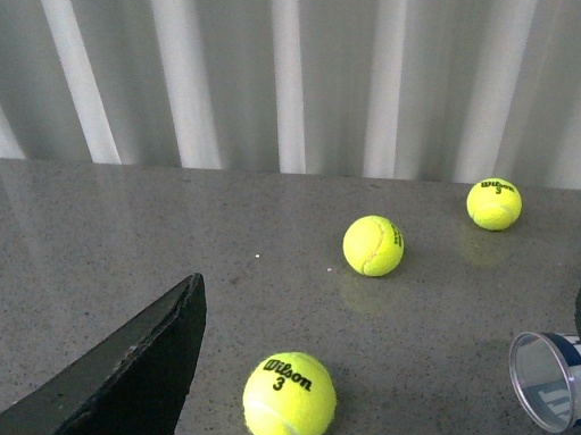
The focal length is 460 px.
Which direction in the picture, right or left, would the ball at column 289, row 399 travel if it were pushed directly away from the gripper?
Left.
If the gripper sweeps from the far left of the camera view to the far right, does it pass the ball after or before passing its current position?
Before.
